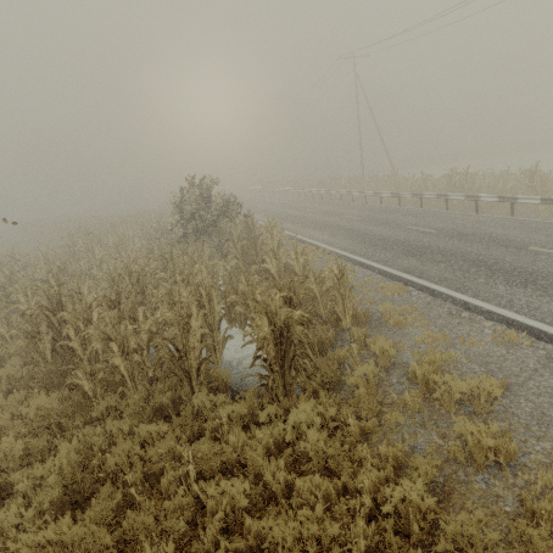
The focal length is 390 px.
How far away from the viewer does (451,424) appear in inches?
195

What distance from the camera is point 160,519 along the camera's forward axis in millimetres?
4315

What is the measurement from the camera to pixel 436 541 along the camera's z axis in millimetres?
3712

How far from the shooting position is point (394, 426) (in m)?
5.17

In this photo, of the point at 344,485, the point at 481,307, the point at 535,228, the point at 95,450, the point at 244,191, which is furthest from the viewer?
the point at 244,191

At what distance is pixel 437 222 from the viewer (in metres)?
15.9

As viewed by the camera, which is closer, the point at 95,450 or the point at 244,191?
the point at 95,450

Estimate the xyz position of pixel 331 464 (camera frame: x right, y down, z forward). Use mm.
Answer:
(659, 2199, 4520)

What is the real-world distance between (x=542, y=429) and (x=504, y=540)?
5.53 ft

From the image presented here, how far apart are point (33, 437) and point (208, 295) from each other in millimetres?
3586

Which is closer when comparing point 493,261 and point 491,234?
point 493,261

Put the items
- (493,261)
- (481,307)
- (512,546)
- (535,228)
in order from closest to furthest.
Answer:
(512,546) < (481,307) < (493,261) < (535,228)

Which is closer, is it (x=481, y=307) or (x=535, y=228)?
(x=481, y=307)

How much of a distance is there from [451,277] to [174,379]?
6.95 meters

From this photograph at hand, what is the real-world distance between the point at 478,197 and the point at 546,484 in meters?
15.6

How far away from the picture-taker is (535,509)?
11.3 ft

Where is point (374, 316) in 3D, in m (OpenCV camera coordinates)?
(2.23, 0.89, 8.64)

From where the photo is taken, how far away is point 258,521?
406 centimetres
